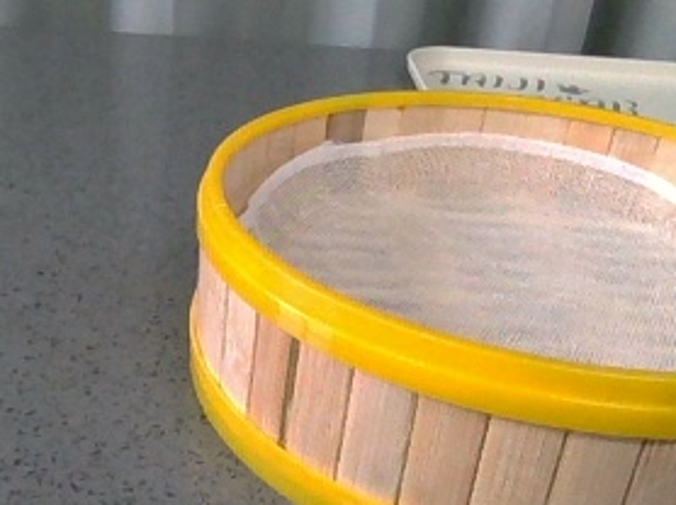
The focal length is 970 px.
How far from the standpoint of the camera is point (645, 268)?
37.4 centimetres

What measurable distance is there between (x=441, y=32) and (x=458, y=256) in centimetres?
44.9

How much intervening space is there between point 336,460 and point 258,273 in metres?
0.05

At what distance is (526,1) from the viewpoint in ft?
2.48

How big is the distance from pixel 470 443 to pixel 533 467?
0.051 feet

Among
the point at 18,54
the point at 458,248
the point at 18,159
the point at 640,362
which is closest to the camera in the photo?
the point at 640,362

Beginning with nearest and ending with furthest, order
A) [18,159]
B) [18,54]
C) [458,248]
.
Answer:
[458,248], [18,159], [18,54]

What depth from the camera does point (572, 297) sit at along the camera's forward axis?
34.5cm

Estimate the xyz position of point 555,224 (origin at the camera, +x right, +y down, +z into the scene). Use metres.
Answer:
(0.084, -0.010, 0.404)

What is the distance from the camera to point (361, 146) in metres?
0.41

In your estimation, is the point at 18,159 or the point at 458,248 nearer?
the point at 458,248

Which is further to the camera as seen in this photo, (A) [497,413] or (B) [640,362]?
(B) [640,362]

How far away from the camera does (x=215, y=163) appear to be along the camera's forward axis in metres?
0.32

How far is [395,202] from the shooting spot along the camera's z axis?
0.40m

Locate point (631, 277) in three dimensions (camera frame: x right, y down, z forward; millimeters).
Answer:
(103, 10, 365)

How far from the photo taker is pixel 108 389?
0.31 m

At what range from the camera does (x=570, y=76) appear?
0.74m

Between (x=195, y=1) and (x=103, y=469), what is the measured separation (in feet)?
1.73

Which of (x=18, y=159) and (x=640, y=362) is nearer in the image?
(x=640, y=362)

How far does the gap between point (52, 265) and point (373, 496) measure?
19.2 cm

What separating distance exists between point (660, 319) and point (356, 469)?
0.14 metres

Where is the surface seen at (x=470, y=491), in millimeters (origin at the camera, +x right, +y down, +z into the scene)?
(32, 59, 242)

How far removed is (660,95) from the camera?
2.431ft
